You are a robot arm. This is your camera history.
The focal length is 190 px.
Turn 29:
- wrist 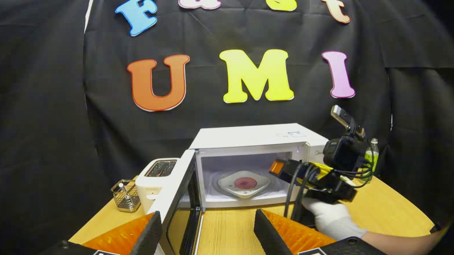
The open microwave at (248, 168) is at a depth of 73.2cm.
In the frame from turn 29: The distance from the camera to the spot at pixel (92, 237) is 34.0cm.
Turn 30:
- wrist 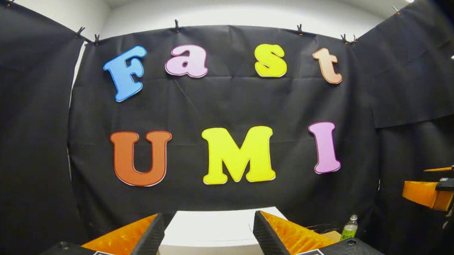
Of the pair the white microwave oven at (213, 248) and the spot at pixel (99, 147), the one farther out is the spot at pixel (99, 147).
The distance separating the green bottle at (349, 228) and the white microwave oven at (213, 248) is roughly 54.0cm.
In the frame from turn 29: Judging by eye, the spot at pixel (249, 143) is 50.5cm from the camera.
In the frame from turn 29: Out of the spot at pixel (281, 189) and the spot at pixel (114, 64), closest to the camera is the spot at pixel (281, 189).
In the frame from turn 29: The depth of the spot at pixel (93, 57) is 70.9cm.
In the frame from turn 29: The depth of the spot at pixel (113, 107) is 78.8cm.
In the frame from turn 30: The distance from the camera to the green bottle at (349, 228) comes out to 49.4cm.
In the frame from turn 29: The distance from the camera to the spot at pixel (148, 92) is 82.4cm.
